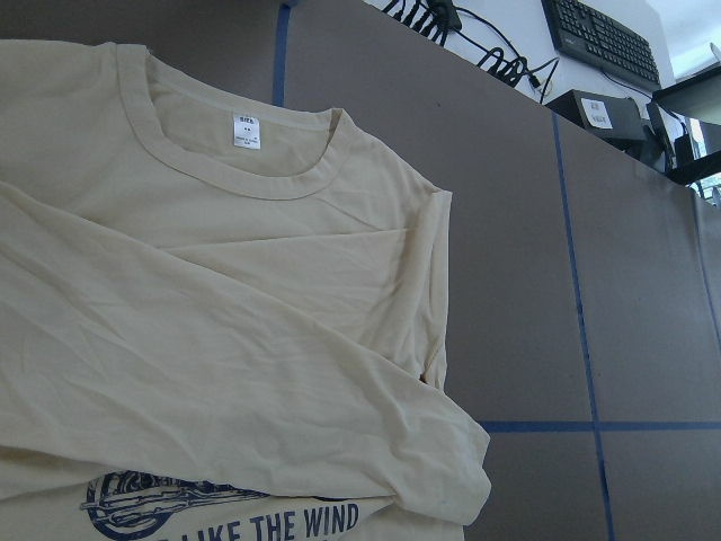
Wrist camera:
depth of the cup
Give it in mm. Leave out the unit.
Can't see any cup
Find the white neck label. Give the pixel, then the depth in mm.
(247,131), 392 millimeters
